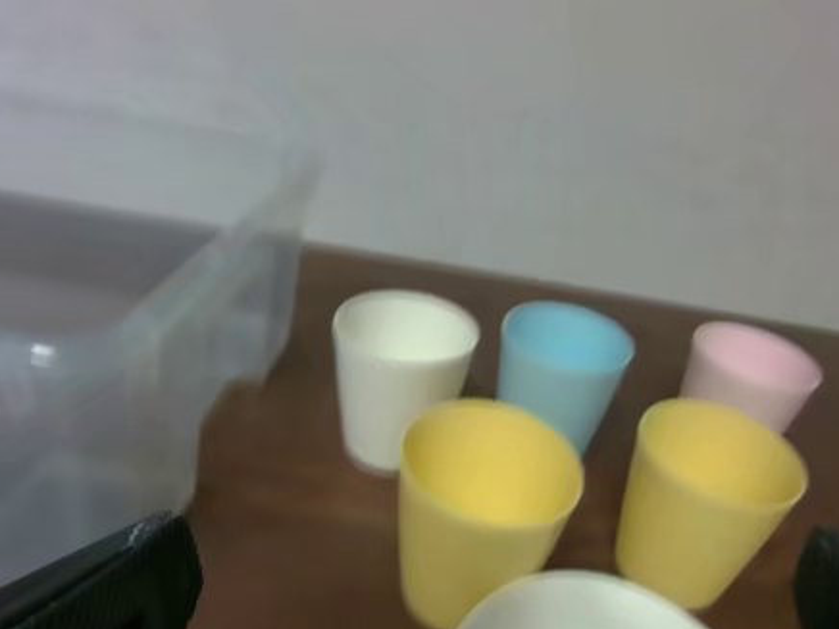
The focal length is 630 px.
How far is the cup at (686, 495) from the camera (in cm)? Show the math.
Real span ≈ 6.3 cm
Endpoints: (632, 467), (766, 538)
Span in the image = √((766 - 632)² + (538 - 467)²) = 152 px
Distance = focal length × real span / span in the image = 630 × 6.3 / 152 = 26.1 cm
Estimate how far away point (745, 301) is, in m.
0.63
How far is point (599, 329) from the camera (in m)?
0.38
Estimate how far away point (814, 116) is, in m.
0.54
